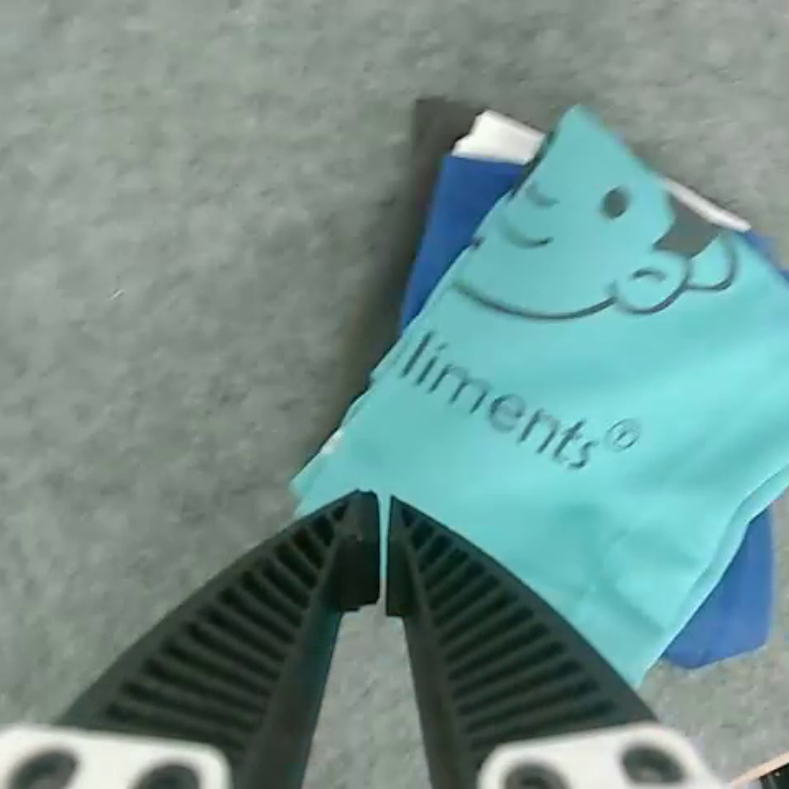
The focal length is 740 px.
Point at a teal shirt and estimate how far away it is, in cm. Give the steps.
Pixel: (610, 385)
Edge pixels: (431, 300), (738, 540)
Size in the image = √((738 − 431)² + (540 − 300)²) = 390 px
True size ≈ 13.3 cm
Depth = focal length × true size ÷ size in the image = 740 × 13.3 ÷ 390 = 25.2 cm
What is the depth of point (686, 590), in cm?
25.1
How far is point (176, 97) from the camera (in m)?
0.281
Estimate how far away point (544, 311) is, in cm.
25.5
